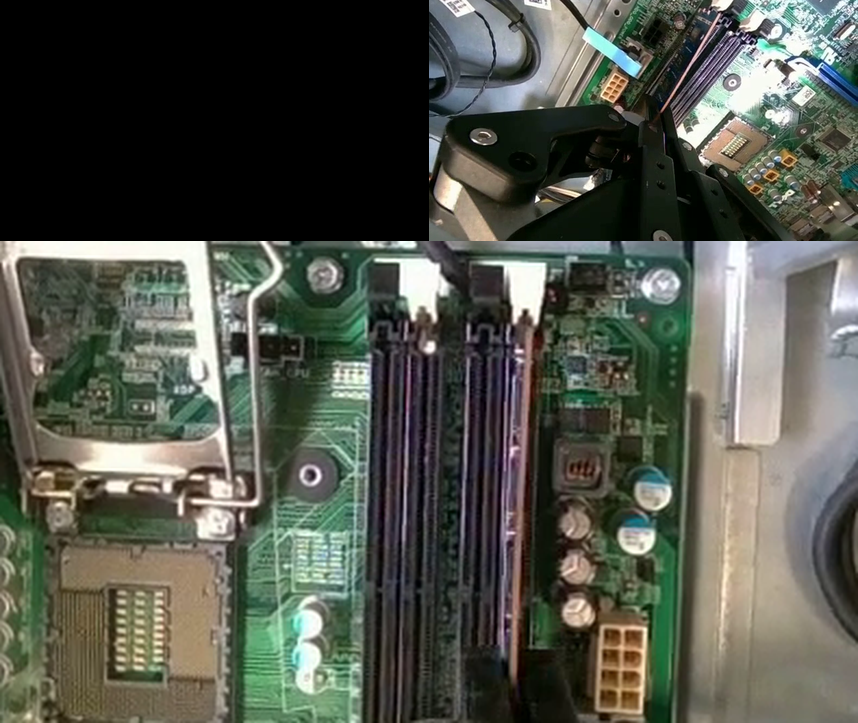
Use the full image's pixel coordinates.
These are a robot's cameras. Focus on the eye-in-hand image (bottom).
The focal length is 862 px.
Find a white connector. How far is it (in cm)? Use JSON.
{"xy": [619, 665], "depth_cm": 17.6}
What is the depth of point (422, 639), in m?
0.184
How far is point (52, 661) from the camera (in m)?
0.191
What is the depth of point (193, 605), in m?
0.189
